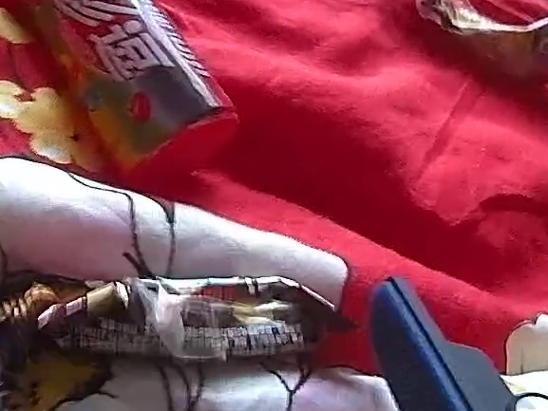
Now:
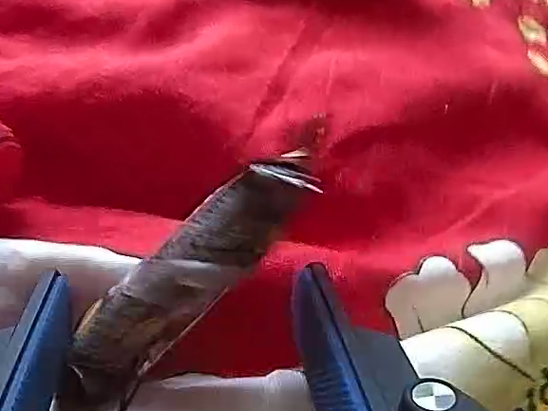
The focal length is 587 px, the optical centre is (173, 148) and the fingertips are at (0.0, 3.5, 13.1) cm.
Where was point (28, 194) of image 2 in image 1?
[220, 168]
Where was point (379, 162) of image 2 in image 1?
[512, 226]
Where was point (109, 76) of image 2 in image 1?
[312, 85]
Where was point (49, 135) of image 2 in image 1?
[252, 120]
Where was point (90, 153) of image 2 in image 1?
[284, 148]
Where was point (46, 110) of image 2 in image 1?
[254, 97]
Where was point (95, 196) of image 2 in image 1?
[282, 189]
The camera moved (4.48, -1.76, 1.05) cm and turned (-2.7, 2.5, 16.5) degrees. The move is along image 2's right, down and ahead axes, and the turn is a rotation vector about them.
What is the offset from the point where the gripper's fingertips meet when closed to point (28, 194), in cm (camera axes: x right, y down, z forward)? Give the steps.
In image 1: (220, 168)
Lens distortion: small
Corrected for the turn = (220, 168) rotated by (2.7, -2.5, -16.5) degrees = (194, 130)
Parallax in x = 194 − 28 = 166 px
Pixels from centre = 194 − 173 = 21 px
Depth = (focal length × move right − pixels from centre × move ahead) / parallax = (587 × 4.48 − 21 × 1.05) / 166 = (2629.76 − 22.05) / 166 = 2607.71 / 166 = 15.7 cm
Right of the camera = (x − centre x) × depth / focal length = (28 − 173) × 15.7 / 587 = -3.9 cm
Down from the camera = (y − centre y) × depth / focal length = (194 − 148) × 15.7 / 587 = 1.2 cm
From the fingertips = (right, down, depth) − fingertips = (-3.9, 1.2, 15.7) − (0.0, 3.5, 13.1) = (-3.9, -2.3, 2.6) cm
Is that point where the fingertips would close? no
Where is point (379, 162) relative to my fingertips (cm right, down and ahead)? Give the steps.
In image 1: (512, 226)
Lens distortion: too large to triangulate
Depth by eye ≈ 16.0 cm
Right of the camera ≈ 5.9 cm
Down from the camera ≈ 0.4 cm
From the fingertips = (right, down, depth) − fingertips = (5.9, 0.4, 16.0) − (0.0, 3.5, 13.1) = (5.9, -3.1, 2.9) cm
Is that point where the fingertips would close? no
